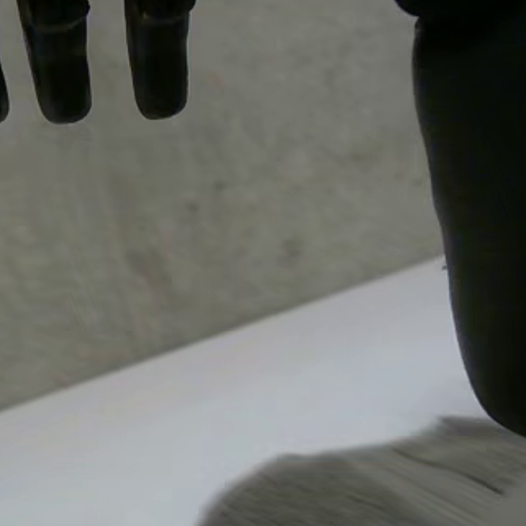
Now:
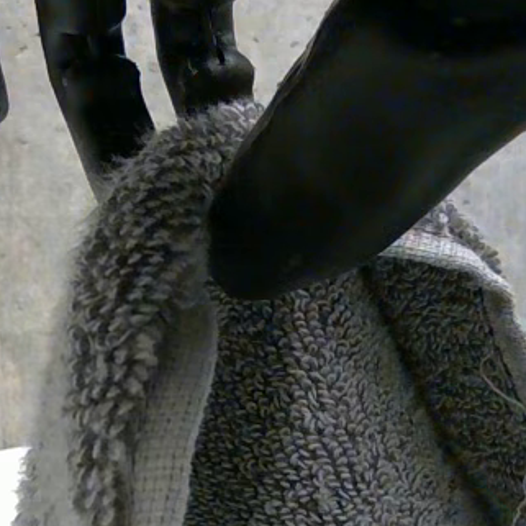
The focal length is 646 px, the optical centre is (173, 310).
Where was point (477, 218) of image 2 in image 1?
out of view
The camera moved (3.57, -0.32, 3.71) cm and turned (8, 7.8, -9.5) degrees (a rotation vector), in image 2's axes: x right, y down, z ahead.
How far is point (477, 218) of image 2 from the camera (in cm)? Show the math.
In image 1: out of view, so can't triangulate
Depth by eye ≈ 95.5 cm
